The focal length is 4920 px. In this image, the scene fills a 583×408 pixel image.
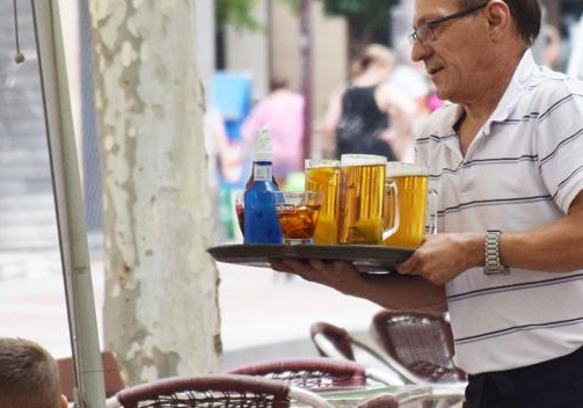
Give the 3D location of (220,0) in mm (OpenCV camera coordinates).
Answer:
(-908, -2611, 63216)

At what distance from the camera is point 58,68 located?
9.76 m

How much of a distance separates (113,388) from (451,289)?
4.09m

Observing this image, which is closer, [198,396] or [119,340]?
[198,396]

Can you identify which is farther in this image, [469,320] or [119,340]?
[119,340]

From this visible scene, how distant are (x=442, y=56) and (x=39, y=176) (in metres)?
42.8

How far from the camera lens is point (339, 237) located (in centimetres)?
895

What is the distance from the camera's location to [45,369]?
8.84 meters

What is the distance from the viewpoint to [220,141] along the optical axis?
51.1m

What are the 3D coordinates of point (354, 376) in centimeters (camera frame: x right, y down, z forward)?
(18, 50, 1416)

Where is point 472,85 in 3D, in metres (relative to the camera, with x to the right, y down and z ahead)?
(0.34, -0.22, 9.14)

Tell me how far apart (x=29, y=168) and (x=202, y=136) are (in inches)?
1383

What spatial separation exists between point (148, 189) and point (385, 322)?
1787 millimetres

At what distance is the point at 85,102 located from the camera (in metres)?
57.5

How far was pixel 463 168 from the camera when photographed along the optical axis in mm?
9187

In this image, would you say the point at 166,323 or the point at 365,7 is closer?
the point at 166,323

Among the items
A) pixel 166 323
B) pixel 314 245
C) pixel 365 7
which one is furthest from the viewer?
pixel 365 7

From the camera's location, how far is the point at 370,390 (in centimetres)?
1328

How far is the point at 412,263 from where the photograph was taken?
8776mm

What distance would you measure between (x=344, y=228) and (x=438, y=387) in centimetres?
541

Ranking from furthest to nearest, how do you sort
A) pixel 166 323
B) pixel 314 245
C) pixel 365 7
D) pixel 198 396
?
pixel 365 7 → pixel 166 323 → pixel 198 396 → pixel 314 245

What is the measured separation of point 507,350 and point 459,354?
25 cm

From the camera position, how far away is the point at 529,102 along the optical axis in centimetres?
902
